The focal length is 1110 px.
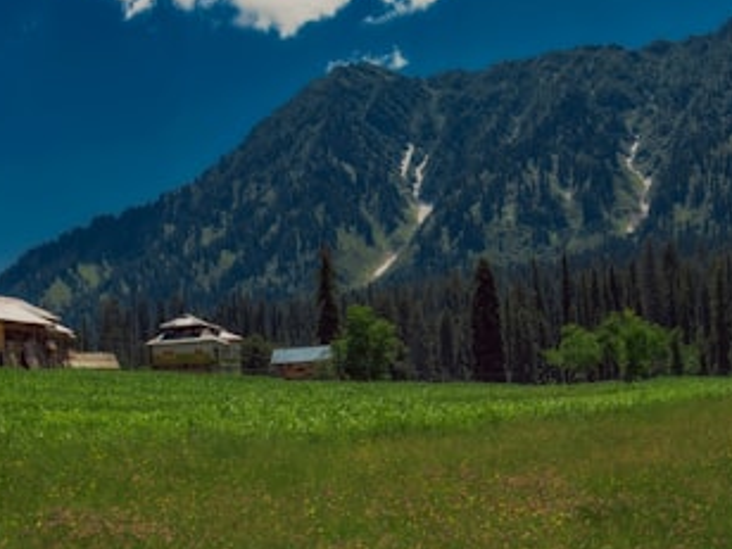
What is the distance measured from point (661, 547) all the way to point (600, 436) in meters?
12.3

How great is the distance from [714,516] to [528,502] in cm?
348

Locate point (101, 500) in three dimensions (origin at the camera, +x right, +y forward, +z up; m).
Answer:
(-5.14, 21.33, -4.35)

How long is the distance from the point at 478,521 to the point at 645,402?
3099 cm

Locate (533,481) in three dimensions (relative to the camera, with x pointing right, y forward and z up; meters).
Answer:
(3.53, 23.97, -4.39)

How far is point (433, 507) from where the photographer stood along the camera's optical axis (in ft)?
71.0

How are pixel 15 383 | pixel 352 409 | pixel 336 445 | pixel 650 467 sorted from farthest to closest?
1. pixel 15 383
2. pixel 352 409
3. pixel 336 445
4. pixel 650 467

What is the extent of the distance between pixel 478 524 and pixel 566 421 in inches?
661

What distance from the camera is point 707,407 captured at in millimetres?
41474

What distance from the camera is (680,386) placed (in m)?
76.2

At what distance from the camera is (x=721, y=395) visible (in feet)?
174

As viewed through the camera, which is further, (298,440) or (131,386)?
(131,386)

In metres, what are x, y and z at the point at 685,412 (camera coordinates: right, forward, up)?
(10.93, 38.90, -4.72)

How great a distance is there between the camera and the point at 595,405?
48858mm

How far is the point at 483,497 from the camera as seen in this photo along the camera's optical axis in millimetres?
22508

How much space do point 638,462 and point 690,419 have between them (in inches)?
424

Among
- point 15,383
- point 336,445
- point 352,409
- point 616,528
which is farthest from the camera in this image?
point 15,383

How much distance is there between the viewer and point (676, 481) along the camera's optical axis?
23196 millimetres

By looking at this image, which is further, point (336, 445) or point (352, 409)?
point (352, 409)

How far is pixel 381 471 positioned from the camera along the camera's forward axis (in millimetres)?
25015

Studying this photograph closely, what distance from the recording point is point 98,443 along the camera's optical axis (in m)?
27.8

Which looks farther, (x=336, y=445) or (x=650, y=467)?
(x=336, y=445)

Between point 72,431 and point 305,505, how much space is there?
11826 mm
